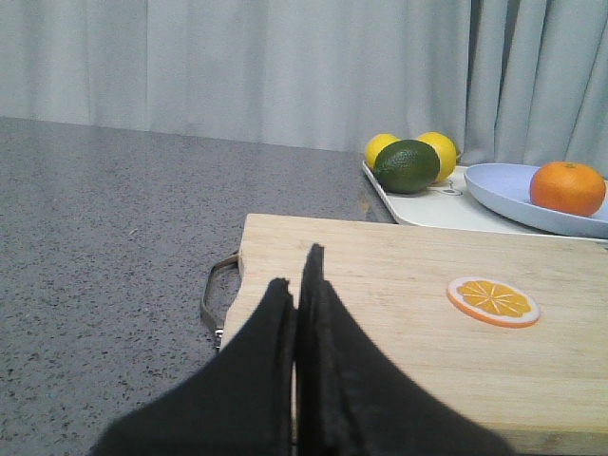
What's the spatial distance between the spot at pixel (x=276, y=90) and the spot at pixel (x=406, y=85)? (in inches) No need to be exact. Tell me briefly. Straight line: 8 inches.
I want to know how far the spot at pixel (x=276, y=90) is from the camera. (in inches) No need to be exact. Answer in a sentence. I'd say 29 inches.
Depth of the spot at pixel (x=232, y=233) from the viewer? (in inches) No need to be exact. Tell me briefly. 16 inches.
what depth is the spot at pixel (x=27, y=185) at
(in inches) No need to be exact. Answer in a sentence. The depth is 19 inches.
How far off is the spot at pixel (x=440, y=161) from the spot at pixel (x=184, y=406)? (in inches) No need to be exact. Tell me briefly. About 22 inches, straight-line.
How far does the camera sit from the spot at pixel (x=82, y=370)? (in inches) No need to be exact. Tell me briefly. Approximately 9 inches.
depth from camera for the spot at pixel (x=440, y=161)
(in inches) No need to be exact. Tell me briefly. Looks like 23 inches.
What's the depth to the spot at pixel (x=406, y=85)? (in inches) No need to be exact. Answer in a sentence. It's roughly 29 inches from the lens.
